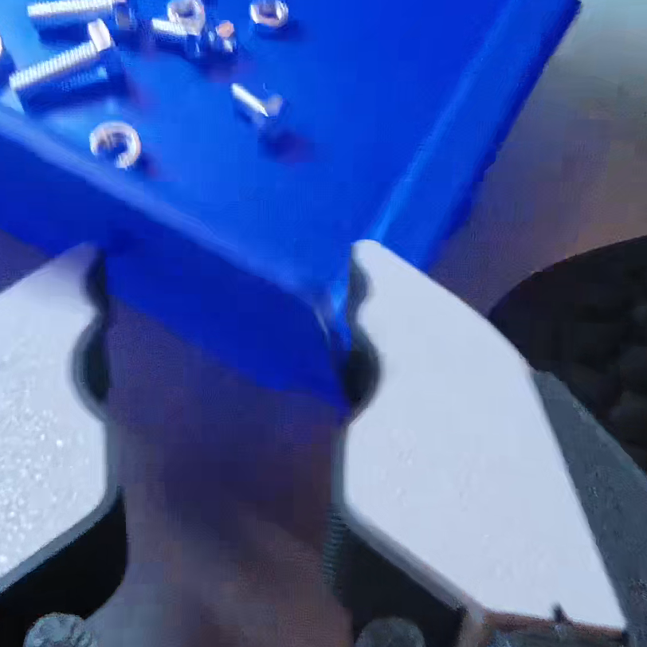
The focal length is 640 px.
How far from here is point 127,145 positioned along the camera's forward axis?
205 mm

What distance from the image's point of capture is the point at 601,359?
0.20 m

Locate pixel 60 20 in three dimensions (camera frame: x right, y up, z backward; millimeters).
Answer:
(-96, 110, -215)

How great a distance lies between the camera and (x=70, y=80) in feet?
0.69

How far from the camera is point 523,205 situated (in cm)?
24.2

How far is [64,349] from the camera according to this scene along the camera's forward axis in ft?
0.30

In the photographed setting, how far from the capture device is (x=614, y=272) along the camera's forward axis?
21.0cm

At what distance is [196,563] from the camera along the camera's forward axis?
162mm

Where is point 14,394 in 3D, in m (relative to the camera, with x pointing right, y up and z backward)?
(-0.042, -0.010, -0.082)

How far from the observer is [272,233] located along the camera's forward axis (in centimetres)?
20.4

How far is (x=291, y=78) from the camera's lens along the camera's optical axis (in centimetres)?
22.9
